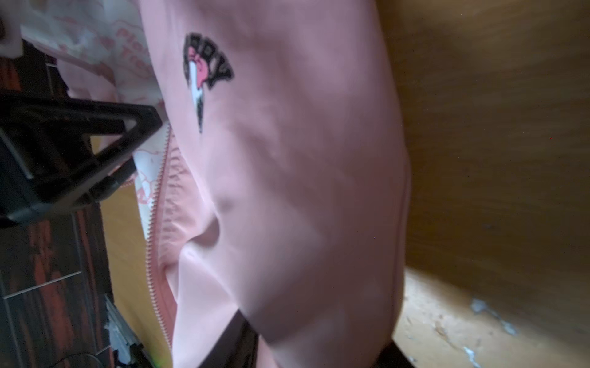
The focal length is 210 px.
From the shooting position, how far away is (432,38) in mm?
89

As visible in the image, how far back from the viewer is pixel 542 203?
78 mm

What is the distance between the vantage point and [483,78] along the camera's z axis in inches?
3.24

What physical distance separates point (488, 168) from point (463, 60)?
0.04 m

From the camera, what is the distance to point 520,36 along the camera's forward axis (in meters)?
0.08

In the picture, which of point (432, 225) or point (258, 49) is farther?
point (432, 225)

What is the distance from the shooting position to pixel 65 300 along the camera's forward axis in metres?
0.51

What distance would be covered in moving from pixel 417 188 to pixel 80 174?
20.5 cm

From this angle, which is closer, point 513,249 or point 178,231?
point 513,249

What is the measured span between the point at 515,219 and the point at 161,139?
23.2 centimetres

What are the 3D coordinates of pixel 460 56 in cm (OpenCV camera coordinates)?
(6.6, -4.9, 8.5)

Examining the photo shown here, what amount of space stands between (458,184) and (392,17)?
0.08 m

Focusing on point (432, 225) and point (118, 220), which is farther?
point (118, 220)

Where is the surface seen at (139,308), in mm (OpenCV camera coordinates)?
(-310, 228, 396)

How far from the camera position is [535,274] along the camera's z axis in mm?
81

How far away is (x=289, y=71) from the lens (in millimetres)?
76

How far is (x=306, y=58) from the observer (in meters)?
0.08
